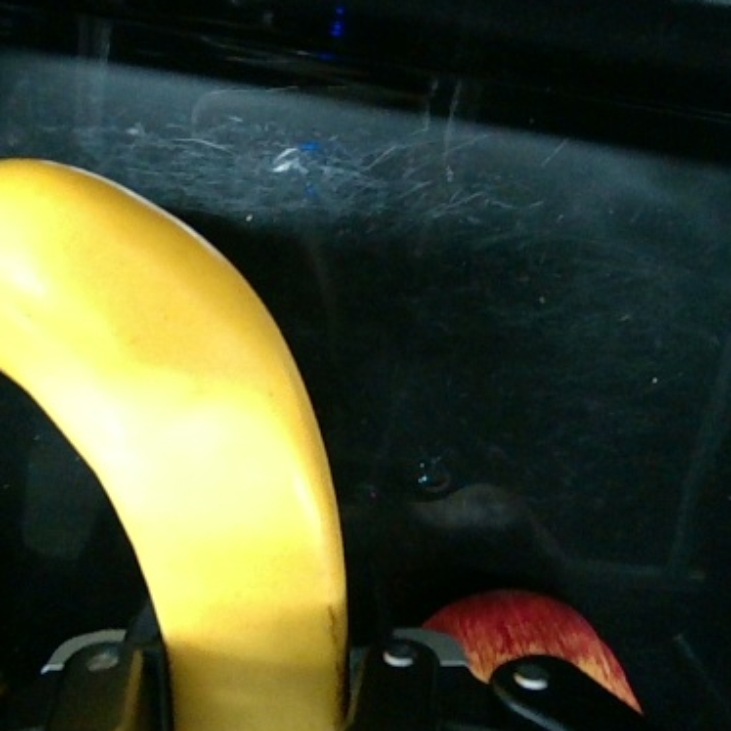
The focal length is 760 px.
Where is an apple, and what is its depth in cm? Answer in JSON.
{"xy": [501, 626], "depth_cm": 19.9}
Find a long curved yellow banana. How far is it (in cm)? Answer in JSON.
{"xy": [124, 323], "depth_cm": 11.5}
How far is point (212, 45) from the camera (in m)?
0.189
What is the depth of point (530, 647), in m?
0.190
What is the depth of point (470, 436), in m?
0.218
